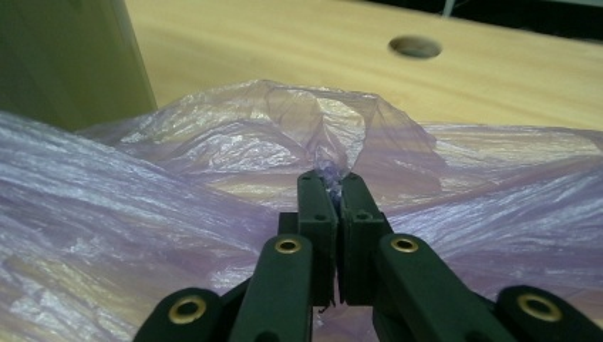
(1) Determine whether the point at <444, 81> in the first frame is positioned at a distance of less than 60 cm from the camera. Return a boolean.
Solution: true
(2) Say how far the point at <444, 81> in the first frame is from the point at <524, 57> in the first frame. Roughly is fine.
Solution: Looks like 9 cm.
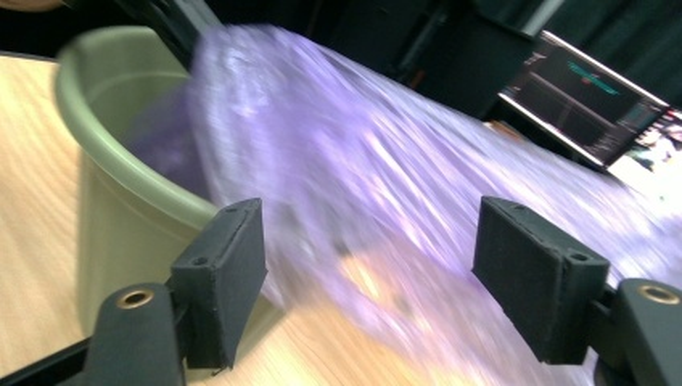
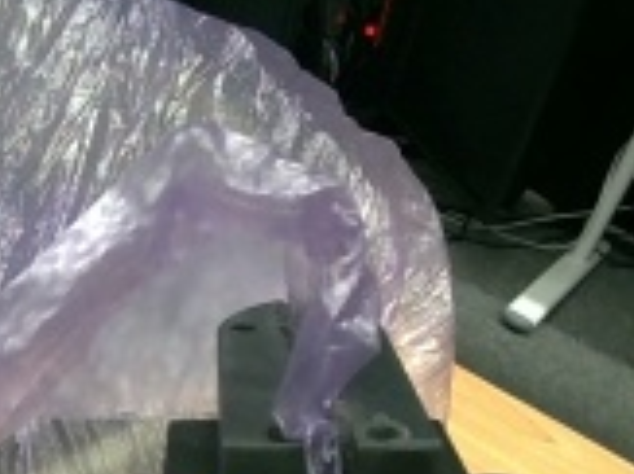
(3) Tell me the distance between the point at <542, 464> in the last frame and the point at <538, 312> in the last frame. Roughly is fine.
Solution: Close to 136 cm.
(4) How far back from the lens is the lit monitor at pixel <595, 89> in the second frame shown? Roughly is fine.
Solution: That's 155 cm.
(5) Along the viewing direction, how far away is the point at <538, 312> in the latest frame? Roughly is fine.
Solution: That's 176 cm.
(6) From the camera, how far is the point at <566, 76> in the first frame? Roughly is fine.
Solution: I'd estimate 26 cm.
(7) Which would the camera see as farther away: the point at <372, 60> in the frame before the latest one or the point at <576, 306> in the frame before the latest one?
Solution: The point at <372, 60> in the frame before the latest one is more distant.
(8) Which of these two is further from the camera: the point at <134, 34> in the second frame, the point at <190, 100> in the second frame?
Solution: The point at <134, 34> in the second frame is further.
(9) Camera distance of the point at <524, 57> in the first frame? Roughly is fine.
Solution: About 28 cm.
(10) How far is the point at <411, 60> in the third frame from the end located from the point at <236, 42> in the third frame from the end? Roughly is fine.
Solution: roughly 17 cm
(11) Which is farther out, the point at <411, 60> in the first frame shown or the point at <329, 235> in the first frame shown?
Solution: It's the point at <411, 60> in the first frame shown.
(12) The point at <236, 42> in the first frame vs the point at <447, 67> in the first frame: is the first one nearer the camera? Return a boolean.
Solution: false
